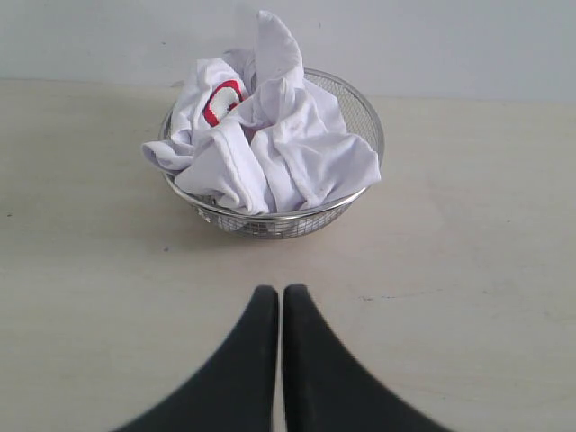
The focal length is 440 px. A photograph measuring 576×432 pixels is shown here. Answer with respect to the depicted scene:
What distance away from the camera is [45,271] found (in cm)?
36.9

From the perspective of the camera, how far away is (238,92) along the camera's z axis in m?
0.451

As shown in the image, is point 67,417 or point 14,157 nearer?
point 67,417

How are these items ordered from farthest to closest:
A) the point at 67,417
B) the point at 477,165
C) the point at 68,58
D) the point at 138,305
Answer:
the point at 68,58, the point at 477,165, the point at 138,305, the point at 67,417

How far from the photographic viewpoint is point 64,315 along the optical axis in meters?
0.333

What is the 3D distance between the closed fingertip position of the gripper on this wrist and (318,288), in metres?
0.241

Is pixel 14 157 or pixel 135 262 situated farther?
pixel 14 157

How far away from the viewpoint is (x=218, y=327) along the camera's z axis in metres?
0.325

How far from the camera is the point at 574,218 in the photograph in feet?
1.416

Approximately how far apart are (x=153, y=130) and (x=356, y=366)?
0.534 metres

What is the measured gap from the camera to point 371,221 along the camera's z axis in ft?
1.393

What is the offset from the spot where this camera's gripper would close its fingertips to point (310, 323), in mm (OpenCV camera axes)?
(6, -5, -27)

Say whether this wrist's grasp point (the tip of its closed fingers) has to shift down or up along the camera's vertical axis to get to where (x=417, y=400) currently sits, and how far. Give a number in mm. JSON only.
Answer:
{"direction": "down", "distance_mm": 96}

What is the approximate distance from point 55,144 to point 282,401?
42.3cm

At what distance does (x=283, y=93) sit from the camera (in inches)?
15.90

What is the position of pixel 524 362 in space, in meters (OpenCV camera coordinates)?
(0.162, 0.113, 0.305)

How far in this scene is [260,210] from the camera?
0.325 meters

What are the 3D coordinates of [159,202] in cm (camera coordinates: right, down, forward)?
(-12.7, 0.6, 44.6)

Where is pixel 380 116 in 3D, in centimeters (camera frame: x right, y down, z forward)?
(12.7, -11.0, 60.5)

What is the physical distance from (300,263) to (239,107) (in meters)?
0.163

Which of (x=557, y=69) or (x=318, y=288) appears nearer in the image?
(x=318, y=288)

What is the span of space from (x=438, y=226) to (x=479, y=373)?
15.2 cm

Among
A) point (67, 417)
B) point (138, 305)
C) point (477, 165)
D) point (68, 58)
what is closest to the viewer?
point (67, 417)

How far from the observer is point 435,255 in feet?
1.277

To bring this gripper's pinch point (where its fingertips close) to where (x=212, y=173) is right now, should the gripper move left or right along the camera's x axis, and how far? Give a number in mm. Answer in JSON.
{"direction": "left", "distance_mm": 54}

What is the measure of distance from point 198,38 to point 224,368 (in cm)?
62.3

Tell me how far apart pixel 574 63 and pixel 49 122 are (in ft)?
2.278
